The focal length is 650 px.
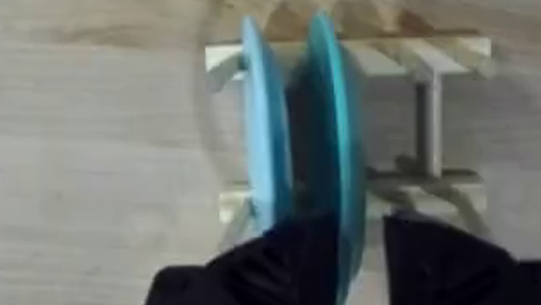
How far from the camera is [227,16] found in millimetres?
304

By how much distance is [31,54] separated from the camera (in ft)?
1.042

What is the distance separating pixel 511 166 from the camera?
308mm

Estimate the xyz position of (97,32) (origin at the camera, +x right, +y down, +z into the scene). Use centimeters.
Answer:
(-7.7, -5.4, 31.2)

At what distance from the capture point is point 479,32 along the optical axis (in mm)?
293

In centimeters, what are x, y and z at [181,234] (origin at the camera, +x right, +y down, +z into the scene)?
(-4.4, 4.1, 33.3)

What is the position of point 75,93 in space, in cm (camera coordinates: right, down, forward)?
(-8.9, -2.7, 32.0)

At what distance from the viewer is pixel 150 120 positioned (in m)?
0.320

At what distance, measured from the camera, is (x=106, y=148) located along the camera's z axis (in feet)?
1.069

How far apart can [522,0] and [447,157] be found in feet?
0.264

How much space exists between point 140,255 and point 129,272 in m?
0.011

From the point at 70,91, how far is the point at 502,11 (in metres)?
0.203

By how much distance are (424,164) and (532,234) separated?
0.227ft

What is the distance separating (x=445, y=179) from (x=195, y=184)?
12.1cm

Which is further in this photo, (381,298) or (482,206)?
(381,298)

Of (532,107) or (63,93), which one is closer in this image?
(532,107)

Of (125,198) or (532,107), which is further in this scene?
(125,198)

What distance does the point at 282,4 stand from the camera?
30.0 centimetres

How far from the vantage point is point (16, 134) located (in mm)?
328

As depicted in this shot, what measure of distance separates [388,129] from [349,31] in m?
0.050

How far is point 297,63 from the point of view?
28.6 centimetres
